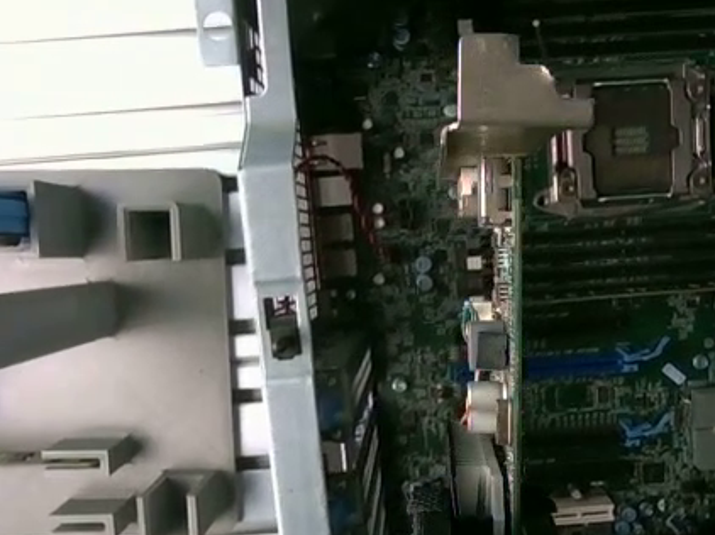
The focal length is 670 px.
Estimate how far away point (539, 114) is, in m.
0.122
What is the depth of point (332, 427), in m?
0.251
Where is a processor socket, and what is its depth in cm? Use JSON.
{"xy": [637, 131], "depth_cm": 34.6}
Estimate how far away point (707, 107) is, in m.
0.344
